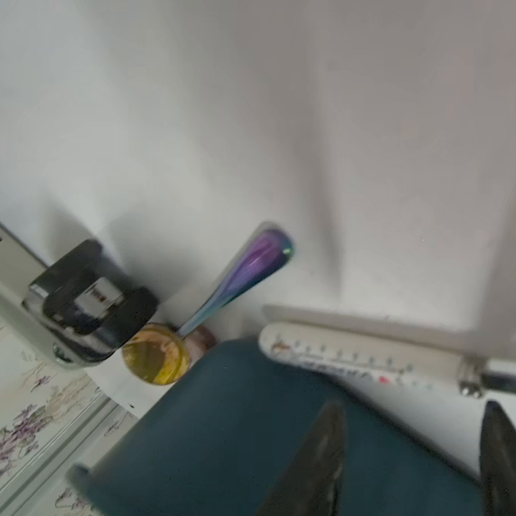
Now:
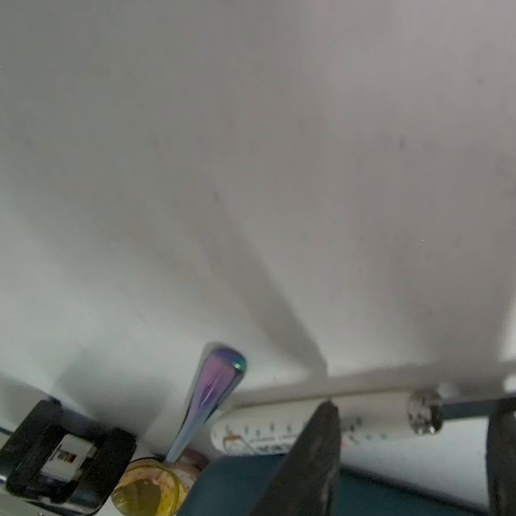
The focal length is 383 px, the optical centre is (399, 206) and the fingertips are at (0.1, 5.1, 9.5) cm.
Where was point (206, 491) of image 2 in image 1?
[205, 372]
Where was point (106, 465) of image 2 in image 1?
[127, 317]
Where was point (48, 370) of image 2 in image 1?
[103, 212]
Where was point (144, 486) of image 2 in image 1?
[152, 349]
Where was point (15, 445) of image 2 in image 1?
[59, 270]
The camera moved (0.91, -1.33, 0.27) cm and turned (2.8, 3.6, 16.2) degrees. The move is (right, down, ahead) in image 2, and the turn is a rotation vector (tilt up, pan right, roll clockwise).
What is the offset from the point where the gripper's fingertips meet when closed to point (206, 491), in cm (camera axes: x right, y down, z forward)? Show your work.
In image 1: (205, 372)
Lens distortion: small, but non-square pixels can throw off triangulation
Depth ≈ 13.2 cm
Right of the camera ≈ -6.7 cm
Down from the camera ≈ 9.2 cm
Offset = (right, down, depth) - fingertips = (-6.7, 9.2, 13.2) - (0.1, 5.1, 9.5) = (-6.8, 4.1, 3.7) cm
Between the fingers? no
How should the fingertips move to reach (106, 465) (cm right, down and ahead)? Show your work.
In image 1: (127, 317)
Lens distortion: small, but non-square pixels can throw off triangulation
Depth ≈ 17.4 cm
Right of the camera ≈ -13.4 cm
Down from the camera ≈ 11.0 cm
Offset = (right, down, depth) - fingertips = (-13.4, 11.0, 17.4) - (0.1, 5.1, 9.5) = (-13.5, 5.9, 7.9) cm
Between the fingers? no
